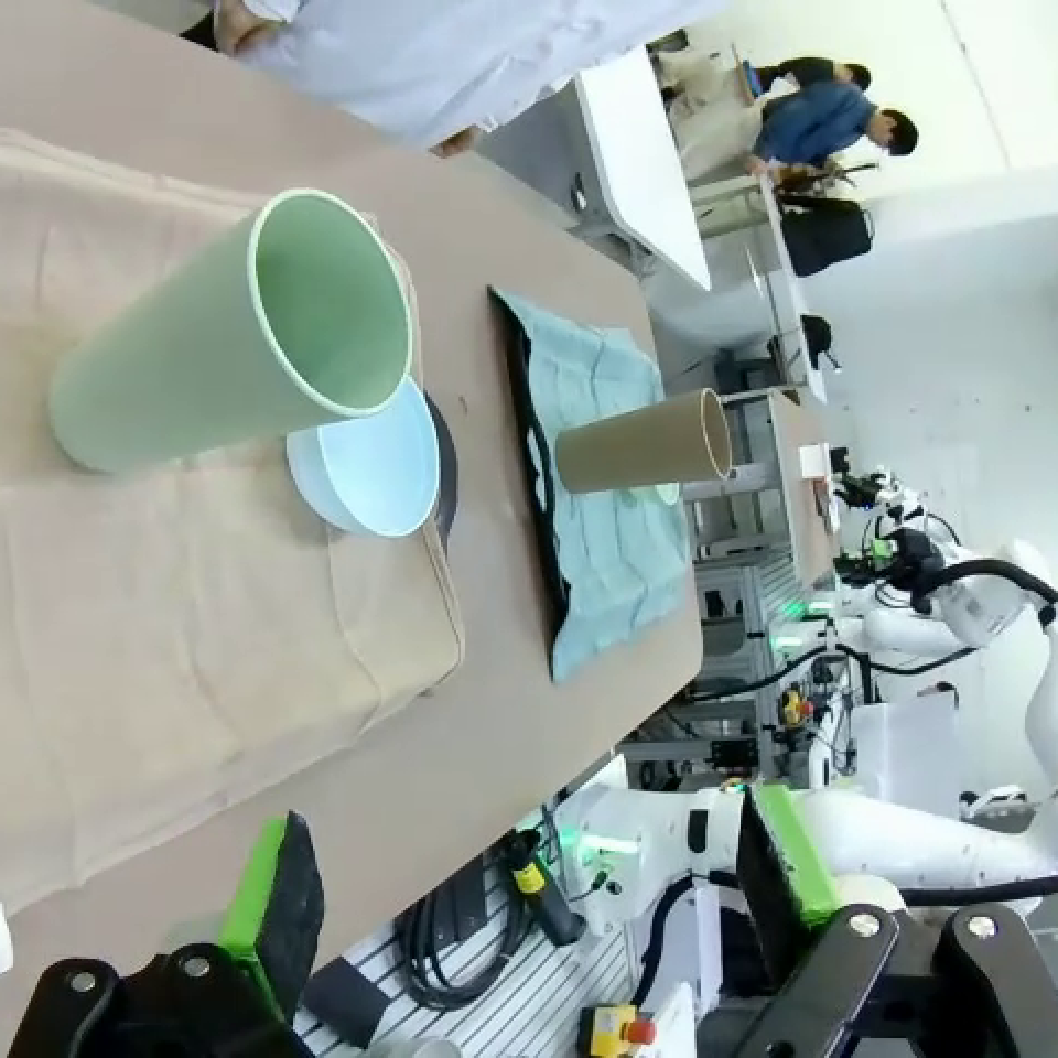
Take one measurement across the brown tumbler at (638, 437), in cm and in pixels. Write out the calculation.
Physical size: about 7.1 cm
Edge pixels: (632, 411), (651, 484)
Size in the image = sqrt((651 - 632)^2 + (484 - 411)^2) = 75 px
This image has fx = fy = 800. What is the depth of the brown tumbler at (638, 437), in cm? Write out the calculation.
Depth = focal length * physical size / size in the image = 800 * 7.1 / 75 = 75.7 cm
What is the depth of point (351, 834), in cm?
48.1
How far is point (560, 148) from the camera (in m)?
3.63
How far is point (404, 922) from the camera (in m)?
0.72
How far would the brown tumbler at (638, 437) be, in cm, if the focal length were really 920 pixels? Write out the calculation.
Depth = focal length * physical size / size in the image = 920 * 7.1 / 75 = 87.1 cm
